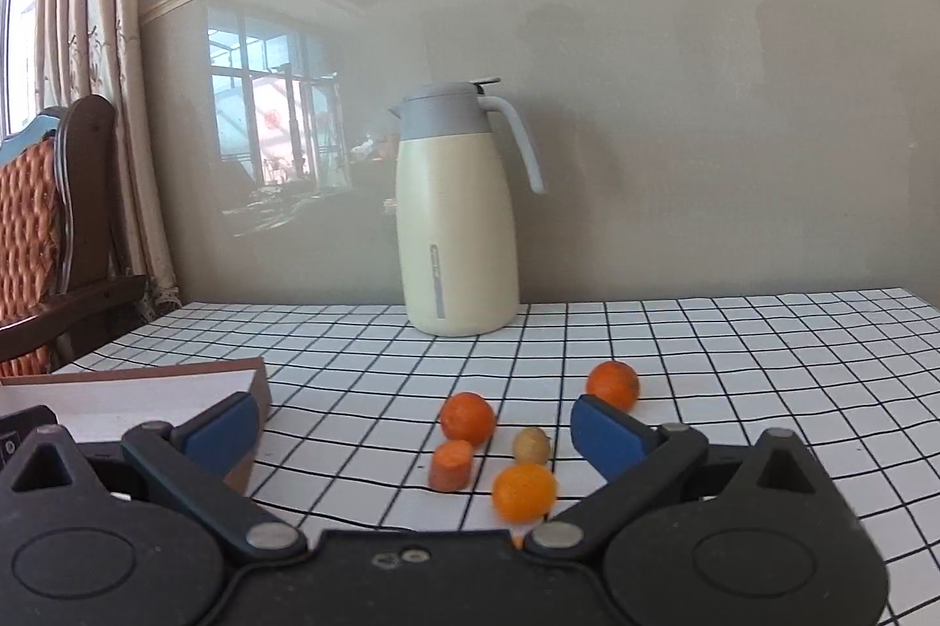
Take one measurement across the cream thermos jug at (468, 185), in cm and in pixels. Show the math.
True size ~ 26.5 cm
Edges: (464, 82), (475, 335)
Size in the image = sqrt((475 - 464)**2 + (335 - 82)**2) = 253 px
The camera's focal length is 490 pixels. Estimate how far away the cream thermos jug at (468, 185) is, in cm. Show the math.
Distance from the camera = focal length * true size / size in the image = 490 * 26.5 / 253 = 51.3 cm
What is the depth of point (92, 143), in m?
0.673
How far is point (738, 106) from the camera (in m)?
0.473
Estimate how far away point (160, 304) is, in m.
0.792
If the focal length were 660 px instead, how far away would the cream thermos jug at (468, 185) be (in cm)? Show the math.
Distance from the camera = focal length * true size / size in the image = 660 * 26.5 / 253 = 69.1 cm
